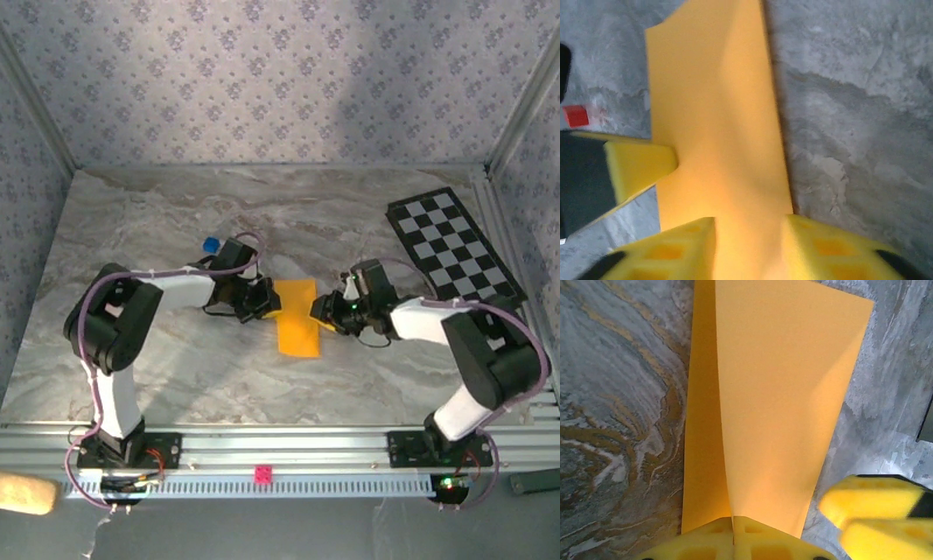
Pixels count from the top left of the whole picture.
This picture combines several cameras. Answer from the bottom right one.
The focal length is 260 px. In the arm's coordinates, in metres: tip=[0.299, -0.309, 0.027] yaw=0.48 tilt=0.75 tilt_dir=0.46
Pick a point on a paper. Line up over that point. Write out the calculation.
Paper: at (777, 395)
Spot straight below the gripper: (712, 514)
Gap right in the image ~ 0.034 m
Gap up in the image ~ 0.041 m
Image right, in the arm's axes = (cos(yaw), sin(yaw)) = (cos(0.48), sin(0.48)) = (0.887, 0.462)
Image up, in the arm's axes = (-sin(yaw), cos(yaw)) = (-0.462, 0.887)
Move = gap right * image right + gap up * image up = 0.034 * (0.887, 0.462) + 0.041 * (-0.462, 0.887) = (0.011, 0.052) m
New position = tip + move = (0.299, -0.309) + (0.011, 0.052) = (0.310, -0.257) m
Distance to move = sqrt(0.011**2 + 0.052**2) = 0.053 m
Already lined up (within 0.02 m)? 0.053 >= 0.02, so no
